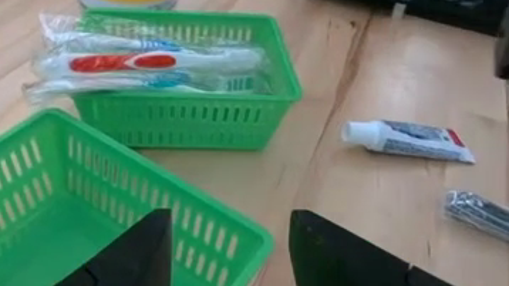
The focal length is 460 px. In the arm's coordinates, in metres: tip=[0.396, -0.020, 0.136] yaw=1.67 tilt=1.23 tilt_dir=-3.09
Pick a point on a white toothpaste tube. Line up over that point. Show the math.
White toothpaste tube: at (407, 140)
Going straight down, the gripper lands: below the picture
Error right in the picture ≈ 0.160 m
Error up in the picture ≈ 0.193 m
Picture right, in the arm's axes = (cos(yaw), sin(yaw)) = (cos(1.67), sin(1.67)) = (-0.099, 0.995)
Picture up, in the arm's axes = (-sin(yaw), cos(yaw)) = (-0.995, -0.099)
Move = error right × picture right + error up × picture up = 0.160 × (-0.099, 0.995) + 0.193 × (-0.995, -0.099) = (-0.208, 0.140) m
Target = tip + move = (0.396, -0.020) + (-0.208, 0.140) = (0.188, 0.120) m
Length of the move = √((-0.208)² + 0.140²) = 0.251 m
Lined up before the move (within 0.02 m)? 0.251 ≥ 0.02, so no
